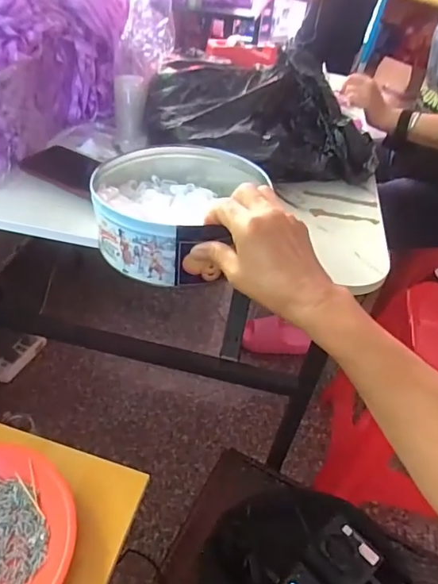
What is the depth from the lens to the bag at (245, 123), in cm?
66.2
